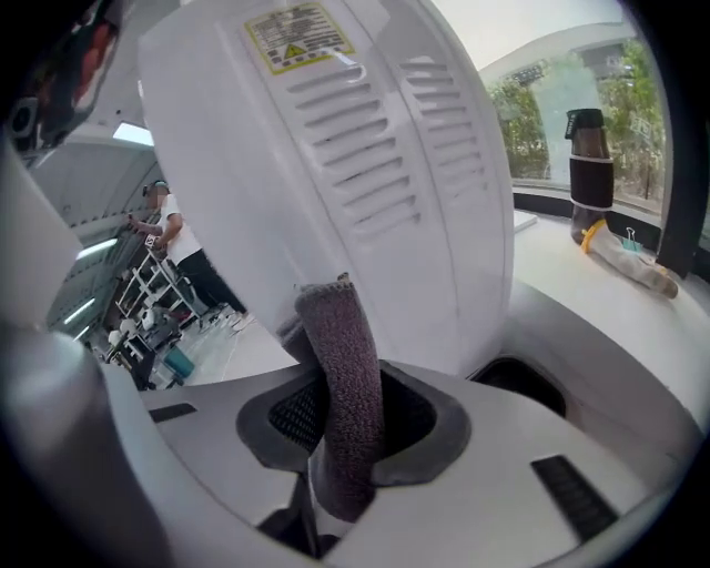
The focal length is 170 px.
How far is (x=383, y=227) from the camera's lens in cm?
12.0

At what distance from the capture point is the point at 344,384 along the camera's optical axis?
2.85 inches

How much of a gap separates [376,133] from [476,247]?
0.455ft

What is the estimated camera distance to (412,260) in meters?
0.137

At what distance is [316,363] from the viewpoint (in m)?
0.088

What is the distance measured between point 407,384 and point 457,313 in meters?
0.148

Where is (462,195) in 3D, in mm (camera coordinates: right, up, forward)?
(93, 73, 121)

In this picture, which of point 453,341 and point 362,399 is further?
point 453,341

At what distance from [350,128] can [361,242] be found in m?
0.079

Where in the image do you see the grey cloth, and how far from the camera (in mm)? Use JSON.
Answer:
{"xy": [338, 378], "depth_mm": 73}

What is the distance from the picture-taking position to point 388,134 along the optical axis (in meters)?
0.092

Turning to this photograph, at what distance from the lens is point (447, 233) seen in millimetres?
133

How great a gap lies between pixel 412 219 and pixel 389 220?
0.019 metres

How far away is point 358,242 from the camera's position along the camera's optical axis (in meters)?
0.121

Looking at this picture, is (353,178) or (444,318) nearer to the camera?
(353,178)

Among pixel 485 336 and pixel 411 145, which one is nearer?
pixel 411 145

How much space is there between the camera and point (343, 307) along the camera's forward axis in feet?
0.269

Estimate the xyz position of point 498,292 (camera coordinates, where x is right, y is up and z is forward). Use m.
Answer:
(0.196, -0.016, 0.187)
